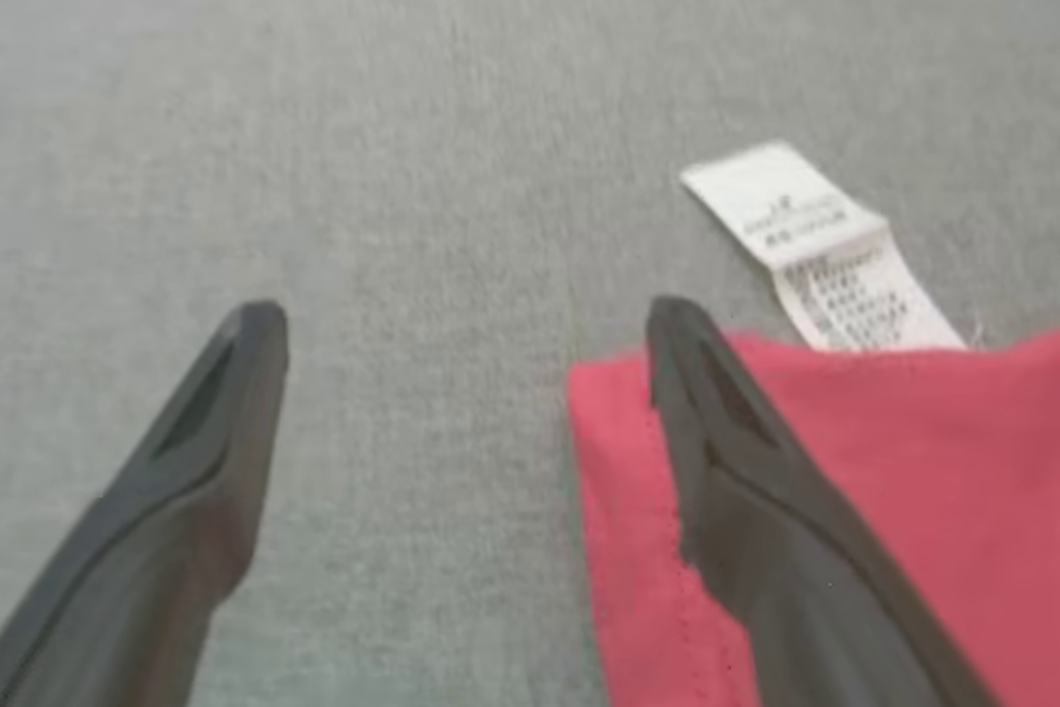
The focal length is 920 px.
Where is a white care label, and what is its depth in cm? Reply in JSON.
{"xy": [814, 234], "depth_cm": 19.0}
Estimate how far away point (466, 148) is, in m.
0.21
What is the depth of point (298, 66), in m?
0.23
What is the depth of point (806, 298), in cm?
18.1
